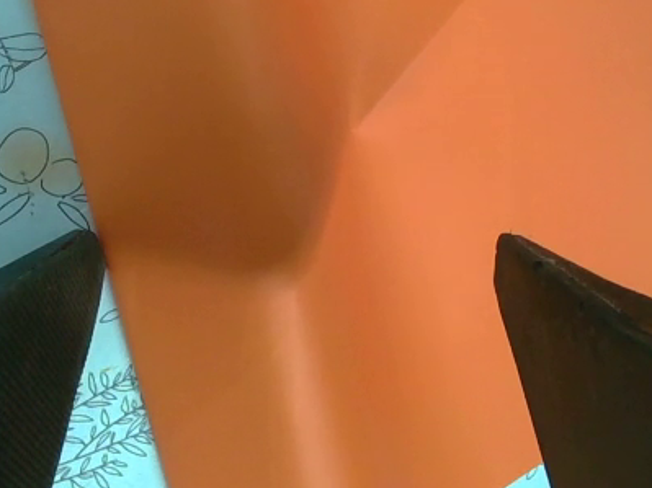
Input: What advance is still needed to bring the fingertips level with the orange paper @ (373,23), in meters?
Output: ~0.062 meters
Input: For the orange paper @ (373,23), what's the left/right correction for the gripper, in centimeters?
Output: right 2.1 centimeters
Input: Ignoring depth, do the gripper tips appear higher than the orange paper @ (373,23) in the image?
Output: no
